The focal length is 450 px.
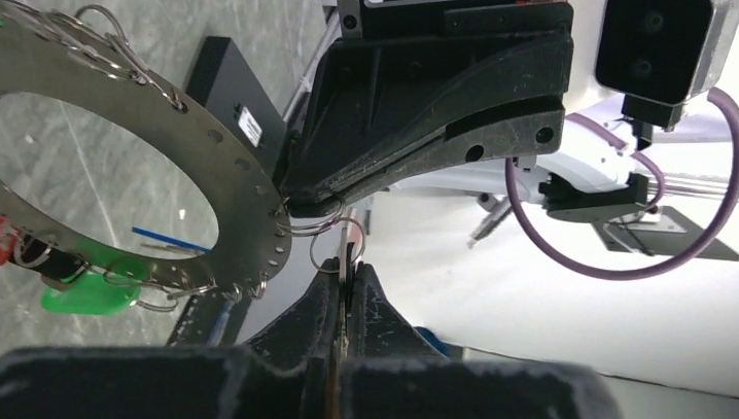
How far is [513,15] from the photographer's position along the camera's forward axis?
0.176 metres

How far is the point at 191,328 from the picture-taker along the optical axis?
455mm

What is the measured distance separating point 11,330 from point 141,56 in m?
0.210

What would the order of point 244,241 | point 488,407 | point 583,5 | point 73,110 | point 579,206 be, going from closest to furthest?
1. point 488,407
2. point 244,241
3. point 583,5
4. point 73,110
5. point 579,206

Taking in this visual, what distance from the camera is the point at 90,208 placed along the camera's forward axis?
0.313 meters

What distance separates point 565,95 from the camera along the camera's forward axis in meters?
0.200

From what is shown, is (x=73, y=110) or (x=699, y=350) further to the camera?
(x=699, y=350)

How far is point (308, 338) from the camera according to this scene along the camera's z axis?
0.082m

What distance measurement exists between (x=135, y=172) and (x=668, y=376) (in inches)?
111.51

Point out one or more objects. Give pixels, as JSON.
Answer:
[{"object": "small split ring", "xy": [345, 246]}]

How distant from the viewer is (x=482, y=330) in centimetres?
238.4

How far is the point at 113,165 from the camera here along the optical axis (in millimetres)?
329

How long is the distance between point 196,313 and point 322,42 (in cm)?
46.0

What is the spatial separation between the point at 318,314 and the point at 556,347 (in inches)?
102.25

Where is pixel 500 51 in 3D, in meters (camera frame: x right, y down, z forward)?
(0.050, -0.060, 0.169)

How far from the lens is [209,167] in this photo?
13.5 centimetres

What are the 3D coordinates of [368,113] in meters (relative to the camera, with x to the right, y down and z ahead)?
(0.000, -0.036, 0.167)

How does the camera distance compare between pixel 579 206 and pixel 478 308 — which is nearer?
pixel 579 206
